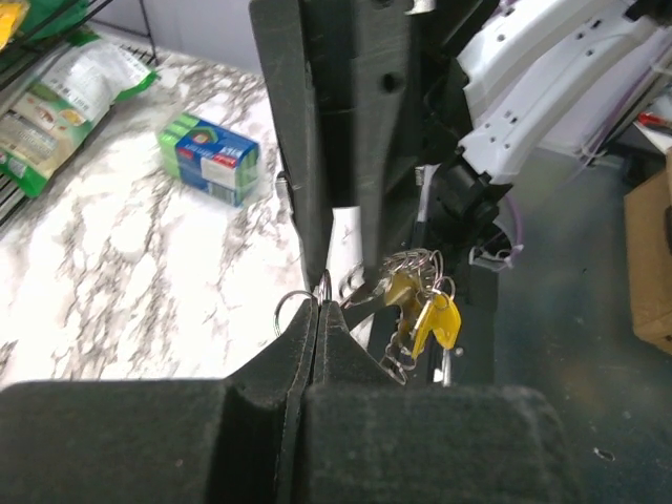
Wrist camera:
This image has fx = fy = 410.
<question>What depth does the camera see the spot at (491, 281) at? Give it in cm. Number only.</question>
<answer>57.8</answer>
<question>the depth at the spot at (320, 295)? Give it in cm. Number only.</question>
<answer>15.4</answer>
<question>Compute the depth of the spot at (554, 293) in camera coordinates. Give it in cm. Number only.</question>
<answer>58.6</answer>
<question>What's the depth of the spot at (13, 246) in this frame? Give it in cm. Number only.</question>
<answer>49.9</answer>
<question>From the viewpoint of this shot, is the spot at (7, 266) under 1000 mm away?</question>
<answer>yep</answer>
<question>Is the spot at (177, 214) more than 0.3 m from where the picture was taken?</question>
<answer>yep</answer>
